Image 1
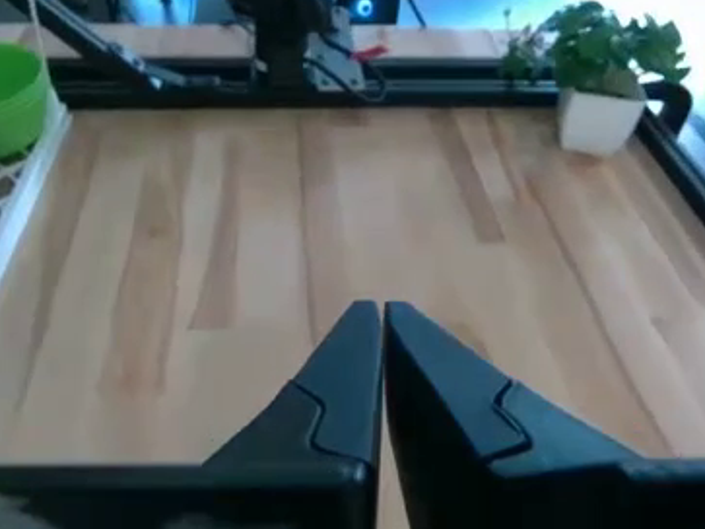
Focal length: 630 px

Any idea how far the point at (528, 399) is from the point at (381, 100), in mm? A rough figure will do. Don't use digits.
Six hundred six millimetres
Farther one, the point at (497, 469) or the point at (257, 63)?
The point at (257, 63)
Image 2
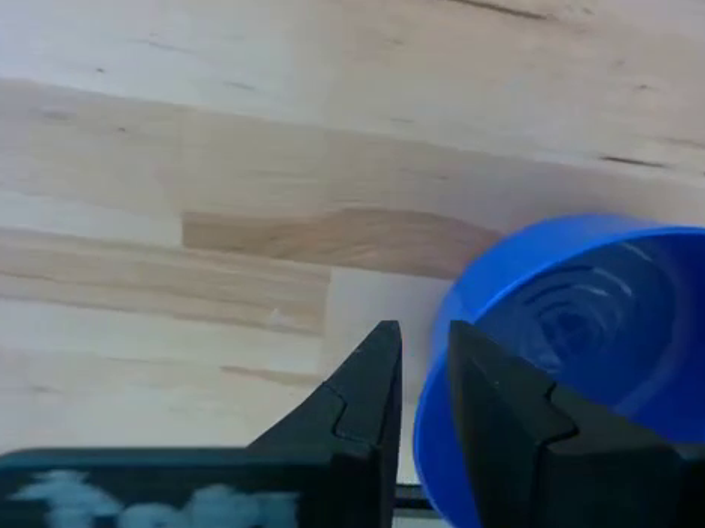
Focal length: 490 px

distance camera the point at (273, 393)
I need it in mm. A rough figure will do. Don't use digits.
One hundred eighty-six millimetres
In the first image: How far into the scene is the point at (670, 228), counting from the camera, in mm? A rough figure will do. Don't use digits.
Five hundred fifty-four millimetres
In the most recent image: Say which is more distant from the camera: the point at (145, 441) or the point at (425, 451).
The point at (145, 441)
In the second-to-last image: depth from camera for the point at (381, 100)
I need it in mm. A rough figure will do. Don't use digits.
Six hundred fifty millimetres
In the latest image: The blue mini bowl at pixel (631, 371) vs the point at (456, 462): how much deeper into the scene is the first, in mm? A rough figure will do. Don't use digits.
Thirty-six millimetres
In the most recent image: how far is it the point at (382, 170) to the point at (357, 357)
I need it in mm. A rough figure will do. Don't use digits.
Seventy-seven millimetres
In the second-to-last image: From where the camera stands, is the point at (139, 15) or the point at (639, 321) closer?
The point at (639, 321)
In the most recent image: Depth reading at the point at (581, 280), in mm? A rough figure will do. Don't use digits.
One hundred sixty-five millimetres
